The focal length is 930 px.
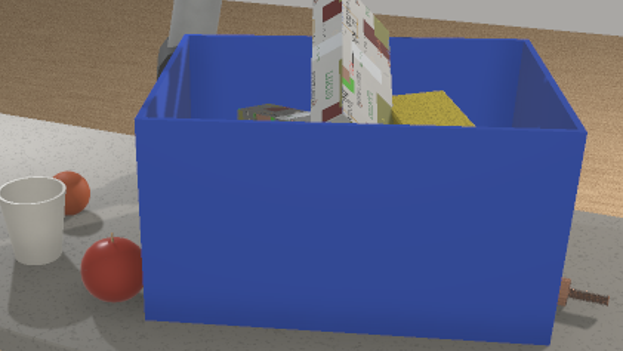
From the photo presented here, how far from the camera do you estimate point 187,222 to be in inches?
35.35

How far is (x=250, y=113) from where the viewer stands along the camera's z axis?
107.5cm

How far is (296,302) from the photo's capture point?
92.9 cm

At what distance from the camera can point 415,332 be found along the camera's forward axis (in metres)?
0.937

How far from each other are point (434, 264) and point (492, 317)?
0.265 ft

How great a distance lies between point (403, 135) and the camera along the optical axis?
856 mm

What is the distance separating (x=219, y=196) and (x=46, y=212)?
9.59 inches

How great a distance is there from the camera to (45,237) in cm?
102.7

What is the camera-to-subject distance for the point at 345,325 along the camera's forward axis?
3.074ft

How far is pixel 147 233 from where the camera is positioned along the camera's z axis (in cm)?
90.4

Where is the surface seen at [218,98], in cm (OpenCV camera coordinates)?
(-11.5, -9.5, 115.7)

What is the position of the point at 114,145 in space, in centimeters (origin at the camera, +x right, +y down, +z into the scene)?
(-29.5, -4.6, 138.4)

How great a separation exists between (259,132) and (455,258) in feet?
0.724
